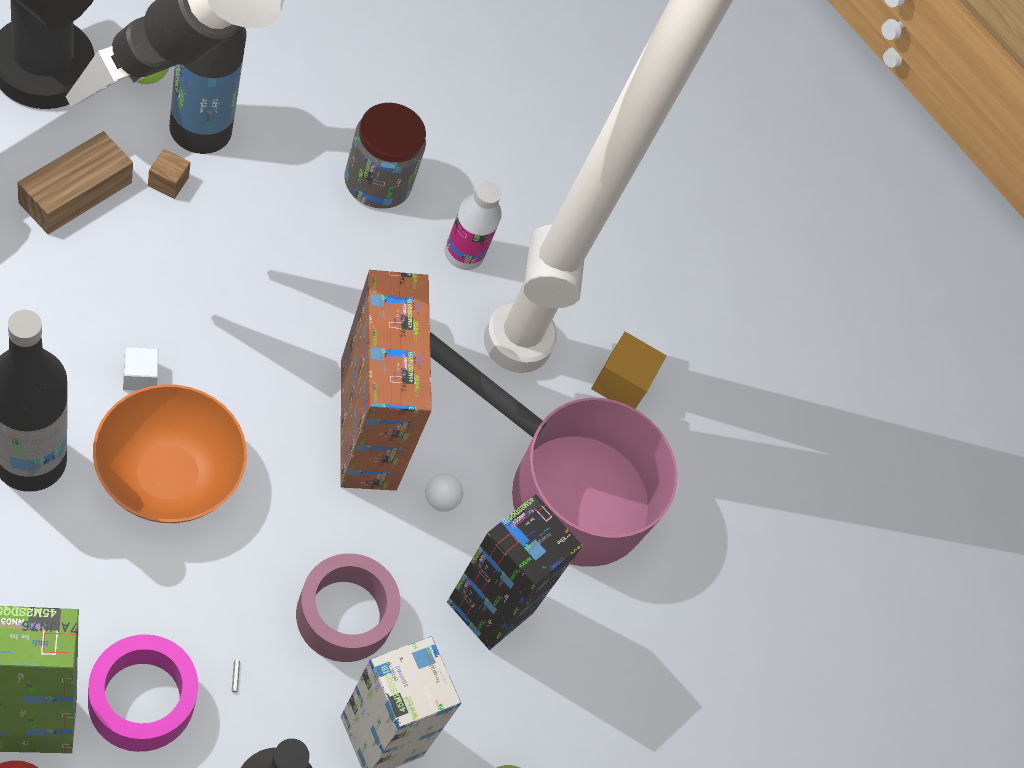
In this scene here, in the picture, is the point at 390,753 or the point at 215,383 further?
the point at 215,383

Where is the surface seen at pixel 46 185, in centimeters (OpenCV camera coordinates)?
(-53.1, -22.7, 188.6)

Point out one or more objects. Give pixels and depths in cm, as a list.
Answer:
- cube (140, 368): 181.8 cm

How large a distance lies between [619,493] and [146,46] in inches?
29.80

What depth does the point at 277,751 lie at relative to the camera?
1.395 m

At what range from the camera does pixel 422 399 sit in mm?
1689

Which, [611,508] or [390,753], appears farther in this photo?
[611,508]

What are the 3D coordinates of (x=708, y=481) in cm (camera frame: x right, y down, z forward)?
(23.4, 11.6, 196.5)

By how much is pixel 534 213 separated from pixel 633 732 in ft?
2.188

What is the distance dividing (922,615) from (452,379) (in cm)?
62.0

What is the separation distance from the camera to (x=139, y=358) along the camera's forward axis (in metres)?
1.823

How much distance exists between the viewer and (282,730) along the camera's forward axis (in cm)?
170.9

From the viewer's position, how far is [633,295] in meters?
2.061

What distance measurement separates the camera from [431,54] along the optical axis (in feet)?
7.088

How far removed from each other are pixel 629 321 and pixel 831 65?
552mm

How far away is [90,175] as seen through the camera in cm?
190.6

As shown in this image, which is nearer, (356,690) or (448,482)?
(356,690)

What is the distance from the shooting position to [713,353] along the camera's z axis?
6.725 ft
